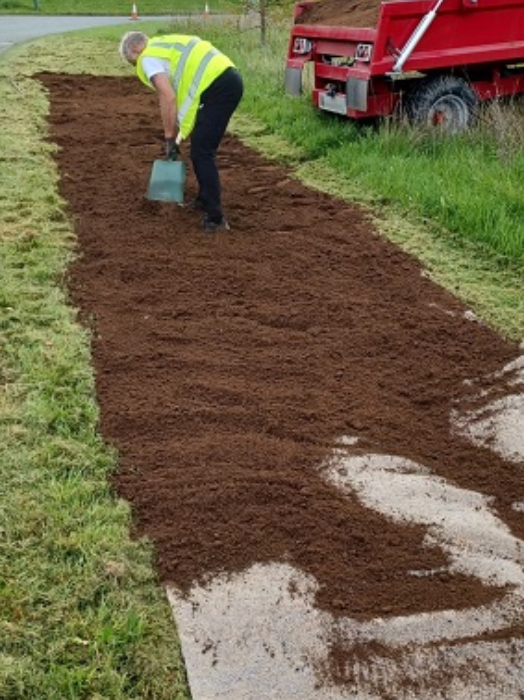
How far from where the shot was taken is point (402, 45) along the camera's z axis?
22.2 feet

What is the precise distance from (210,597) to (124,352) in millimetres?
1642

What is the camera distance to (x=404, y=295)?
4.45 m

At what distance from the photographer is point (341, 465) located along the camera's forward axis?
2837 mm

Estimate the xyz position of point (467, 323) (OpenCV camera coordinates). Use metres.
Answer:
(1.06, -0.14, 4.11)

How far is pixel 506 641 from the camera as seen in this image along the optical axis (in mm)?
2077

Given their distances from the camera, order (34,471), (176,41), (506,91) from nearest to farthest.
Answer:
(34,471) < (176,41) < (506,91)

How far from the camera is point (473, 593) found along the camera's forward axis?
224 centimetres

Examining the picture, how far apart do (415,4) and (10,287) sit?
14.2ft

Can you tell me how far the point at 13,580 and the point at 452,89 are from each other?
638 centimetres

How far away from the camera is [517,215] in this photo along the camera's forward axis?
5.30 meters

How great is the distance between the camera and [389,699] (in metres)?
1.90

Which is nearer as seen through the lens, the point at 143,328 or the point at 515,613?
the point at 515,613

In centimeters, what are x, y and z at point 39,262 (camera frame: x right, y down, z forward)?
(-131, -51, 466)

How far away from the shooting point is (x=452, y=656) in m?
2.03

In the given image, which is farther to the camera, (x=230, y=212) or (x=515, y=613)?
(x=230, y=212)

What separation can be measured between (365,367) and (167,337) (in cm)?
96

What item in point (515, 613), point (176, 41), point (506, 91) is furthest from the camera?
point (506, 91)

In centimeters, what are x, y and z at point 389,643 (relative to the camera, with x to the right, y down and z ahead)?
(34, 78, 206)

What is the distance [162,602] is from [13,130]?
265 inches

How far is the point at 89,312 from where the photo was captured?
4059 mm

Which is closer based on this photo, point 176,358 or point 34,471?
point 34,471

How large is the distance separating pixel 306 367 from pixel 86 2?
41.5 m
